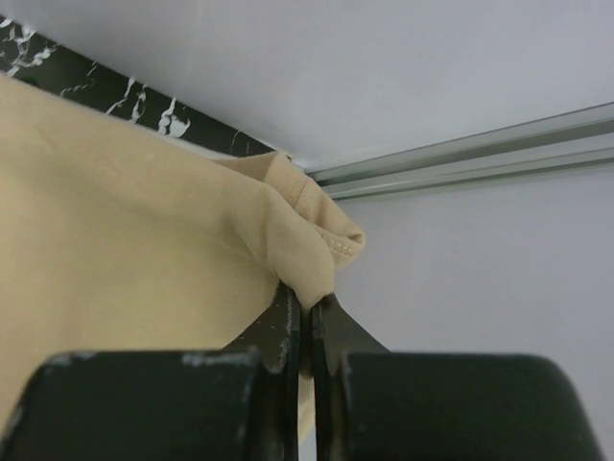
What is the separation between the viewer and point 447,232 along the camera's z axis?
0.298 meters

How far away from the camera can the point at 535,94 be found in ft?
0.718

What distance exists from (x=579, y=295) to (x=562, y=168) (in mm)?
82

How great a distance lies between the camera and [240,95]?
0.942 ft

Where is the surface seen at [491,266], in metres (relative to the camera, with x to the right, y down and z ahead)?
(0.128, 0.023, 0.264)

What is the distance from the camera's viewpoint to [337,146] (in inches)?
13.61

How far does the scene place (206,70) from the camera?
0.263m

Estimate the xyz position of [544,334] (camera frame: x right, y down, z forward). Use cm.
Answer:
(14.4, 6.1, 22.9)

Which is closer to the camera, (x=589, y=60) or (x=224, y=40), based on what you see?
(x=589, y=60)

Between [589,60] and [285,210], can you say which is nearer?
[285,210]

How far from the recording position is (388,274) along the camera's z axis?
0.331 metres

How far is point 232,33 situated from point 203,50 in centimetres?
3.1

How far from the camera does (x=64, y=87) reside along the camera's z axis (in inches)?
10.21

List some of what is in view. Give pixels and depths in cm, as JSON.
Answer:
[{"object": "metal rail", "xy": [480, 155], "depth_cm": 27.5}, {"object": "pale wall", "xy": [480, 289], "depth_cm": 26.6}]

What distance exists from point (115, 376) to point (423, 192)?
1.039 ft

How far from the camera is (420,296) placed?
30.2cm

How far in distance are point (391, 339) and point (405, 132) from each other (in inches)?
6.63

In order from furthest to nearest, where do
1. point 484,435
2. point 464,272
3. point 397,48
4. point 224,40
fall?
point 464,272
point 224,40
point 397,48
point 484,435
